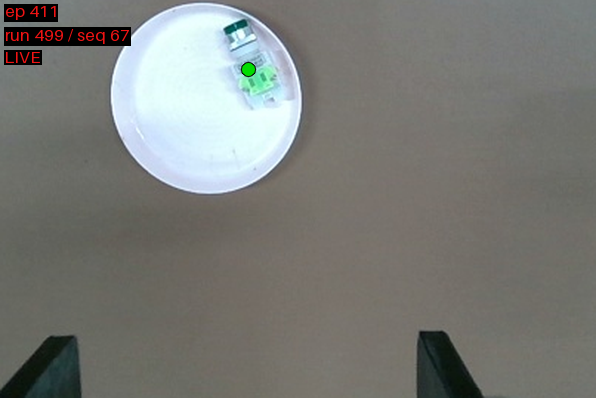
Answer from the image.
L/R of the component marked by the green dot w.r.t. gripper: Left
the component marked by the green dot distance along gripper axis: 38 cm
